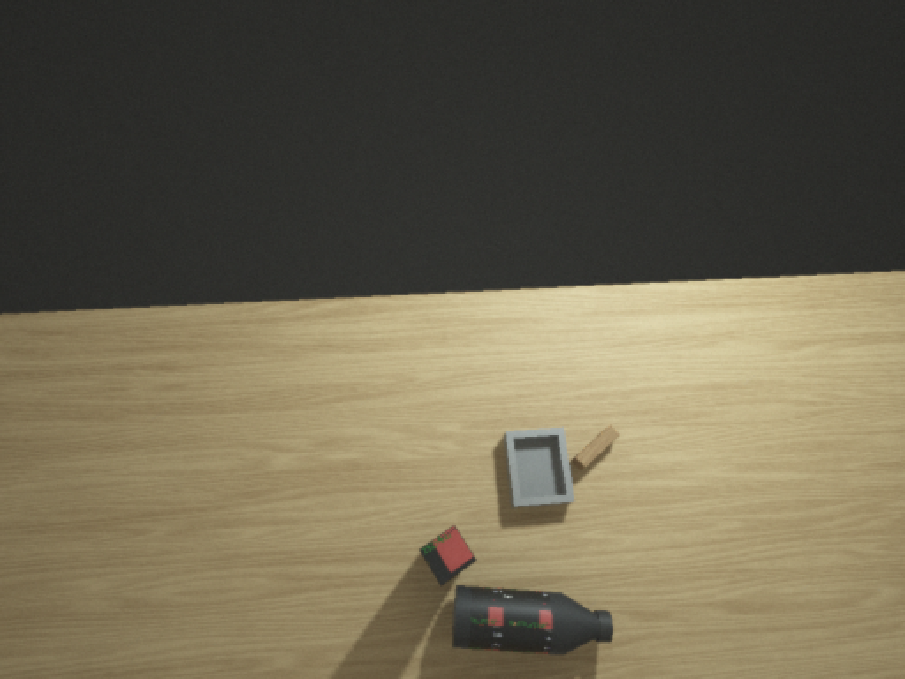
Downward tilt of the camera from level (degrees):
69
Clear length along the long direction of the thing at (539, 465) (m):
0.067
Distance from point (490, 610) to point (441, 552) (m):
0.110
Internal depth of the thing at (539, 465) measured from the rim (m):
0.019
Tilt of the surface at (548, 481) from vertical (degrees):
90
